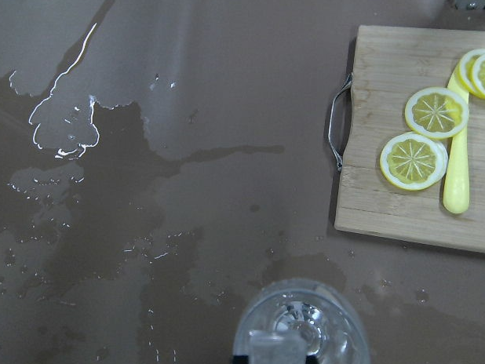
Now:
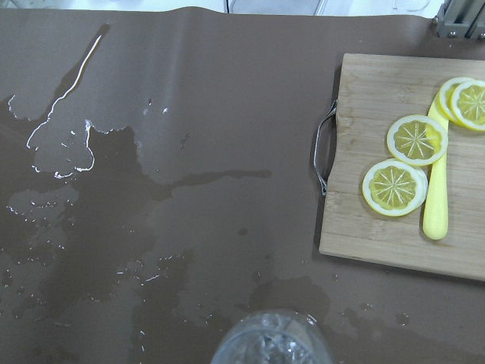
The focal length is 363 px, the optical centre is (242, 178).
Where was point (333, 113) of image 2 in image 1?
[349, 86]
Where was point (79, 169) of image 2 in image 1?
[84, 146]
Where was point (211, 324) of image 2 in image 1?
[223, 302]
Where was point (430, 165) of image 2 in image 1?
[450, 138]
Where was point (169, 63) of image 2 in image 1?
[177, 37]
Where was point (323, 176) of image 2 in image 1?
[338, 151]
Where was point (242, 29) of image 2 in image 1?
[252, 2]
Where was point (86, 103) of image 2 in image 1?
[90, 78]
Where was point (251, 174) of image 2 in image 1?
[263, 149]
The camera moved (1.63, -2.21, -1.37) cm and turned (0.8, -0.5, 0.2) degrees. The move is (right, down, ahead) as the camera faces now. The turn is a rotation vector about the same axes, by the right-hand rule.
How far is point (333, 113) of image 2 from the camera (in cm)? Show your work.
Match in image 1: (349, 86)
Lens distortion: small
Without the rotation = (349, 86) rotated by (-0.8, 0.5, -0.2) degrees = (352, 91)
Shift in y = 91 - 113 = -22 px
Pixels from centre = 91 - 178 = -87 px
Depth = (focal length · move down - pixels from centre · move ahead) / shift = (363 · (-2.21) - (-87) · (-1.37)) / (-22) = (-802.23 - 119.19) / (-22) = -921.42 / (-22) = 41.9 cm
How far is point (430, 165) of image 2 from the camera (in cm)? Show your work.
Match in image 1: (450, 138)
Lens distortion: small
Without the rotation = (450, 138) rotated by (-0.8, 0.5, -0.2) degrees = (454, 142)
Shift in x = 454 - 430 = 24 px
Pixels from centre = 454 - 242 = 212 px
Depth = (focal length · move right - pixels from centre · move ahead) / shift = (363 · 1.63 - 212 · (-1.37)) / 24 = (591.69 - (-290.44)) / 24 = 882.13 / 24 = 36.8 cm
